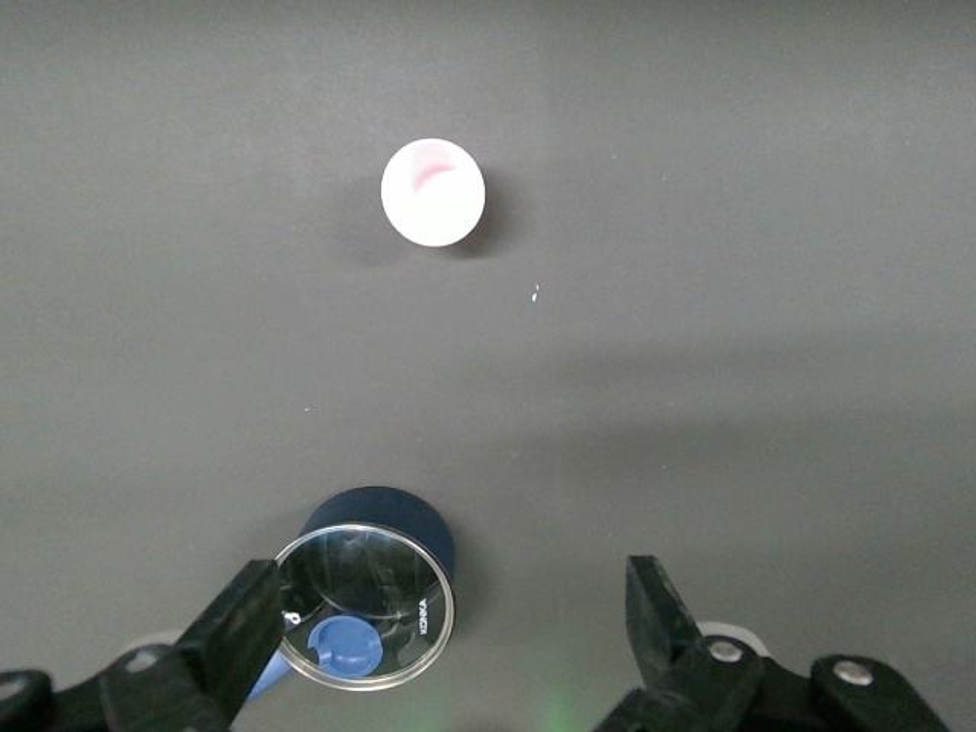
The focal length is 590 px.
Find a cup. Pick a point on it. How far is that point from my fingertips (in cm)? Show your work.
Where the fingertips would meet: at (455, 595), depth ~ 16.4 cm
Cup: at (433, 192), depth ~ 47.7 cm
Ahead = object depth - fingertip depth = 47.7 - 16.4 = 31.3 cm
Right of the fingertips ~ -3.7 cm
Down from the fingertips ~ -20.7 cm
Straight-line distance = sqrt(ahead**2 + right**2 + down**2) = sqrt(31.3**2 + (-3.7)**2 + (-20.7)**2) = 37.7 cm
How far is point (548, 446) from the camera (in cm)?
57.0
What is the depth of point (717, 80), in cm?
48.5
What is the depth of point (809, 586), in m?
0.610
